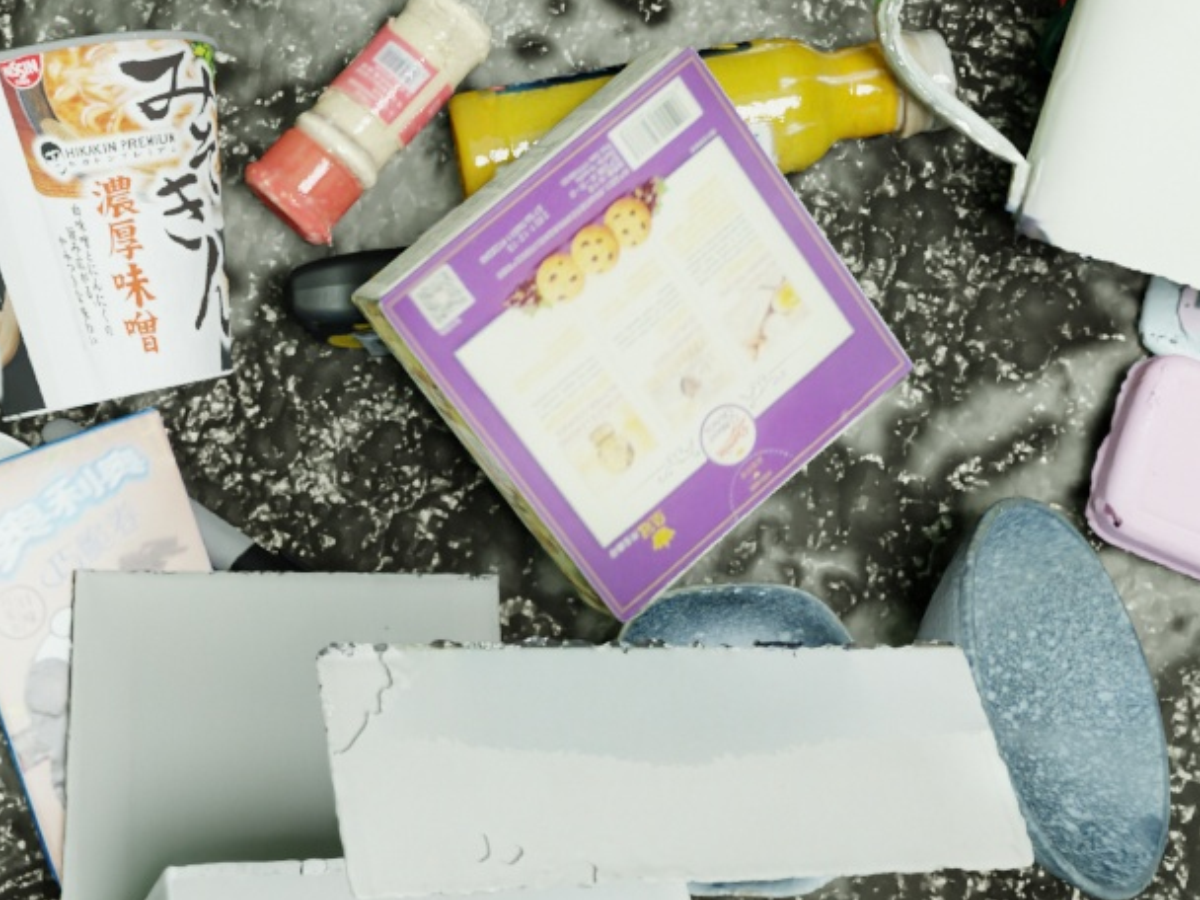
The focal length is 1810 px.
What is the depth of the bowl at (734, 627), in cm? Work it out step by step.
Edge pixels: (734, 583), (734, 897)
True span ≈ 11.2 cm
Span in pixels = 897 - 583 = 314 px
Depth = focal length * true span / span in pixels = 1810 * 11.2 / 314 = 64.6 cm
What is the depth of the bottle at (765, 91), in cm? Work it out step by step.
Edge pixels: (450, 123), (954, 91)
True span ≈ 19.2 cm
Span in pixels = sqrt((954 - 450)^2 + (123 - 91)^2) = 505 px
Depth = focal length * true span / span in pixels = 1810 * 19.2 / 505 = 68.8 cm
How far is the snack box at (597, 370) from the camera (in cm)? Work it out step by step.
Edge pixels: (473, 458), (796, 193)
True span ≈ 14.7 cm
Span in pixels = sqrt((796 - 473)^2 + (458 - 193)^2) = 418 px
Depth = focal length * true span / span in pixels = 1810 * 14.7 / 418 = 63.7 cm
